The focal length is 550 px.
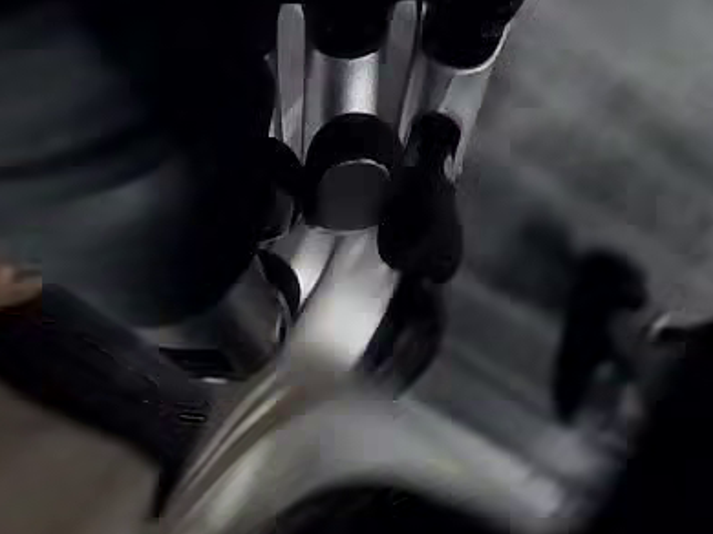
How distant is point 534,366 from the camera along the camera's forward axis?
2.140ft

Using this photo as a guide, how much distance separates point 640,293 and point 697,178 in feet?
0.403

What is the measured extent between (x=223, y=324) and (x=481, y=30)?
0.064 meters

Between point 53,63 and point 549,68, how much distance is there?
614mm

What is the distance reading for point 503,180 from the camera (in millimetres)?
620

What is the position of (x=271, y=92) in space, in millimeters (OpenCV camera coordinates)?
(-10, -20, 63)

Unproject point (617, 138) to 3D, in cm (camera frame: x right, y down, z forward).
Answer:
(25.2, -12.7, 60.1)

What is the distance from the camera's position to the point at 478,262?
643mm

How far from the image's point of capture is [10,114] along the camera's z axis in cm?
4.4

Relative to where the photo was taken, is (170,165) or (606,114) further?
(606,114)

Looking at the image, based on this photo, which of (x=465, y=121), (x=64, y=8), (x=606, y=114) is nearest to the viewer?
(x=64, y=8)

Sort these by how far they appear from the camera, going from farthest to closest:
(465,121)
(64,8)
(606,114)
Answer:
(606,114), (465,121), (64,8)

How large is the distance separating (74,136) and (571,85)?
0.616 meters

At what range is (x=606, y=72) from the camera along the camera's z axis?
23.22 inches

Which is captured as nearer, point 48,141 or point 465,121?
point 48,141

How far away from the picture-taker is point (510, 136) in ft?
1.995

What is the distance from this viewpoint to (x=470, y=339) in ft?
2.155

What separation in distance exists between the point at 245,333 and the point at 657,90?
0.616 metres

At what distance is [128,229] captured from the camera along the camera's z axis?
2.39 inches

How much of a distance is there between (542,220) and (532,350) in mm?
143

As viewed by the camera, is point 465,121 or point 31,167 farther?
point 465,121

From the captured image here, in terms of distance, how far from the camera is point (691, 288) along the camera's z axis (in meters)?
0.620

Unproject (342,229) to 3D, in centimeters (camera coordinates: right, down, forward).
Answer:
(-0.3, -0.8, 11.4)
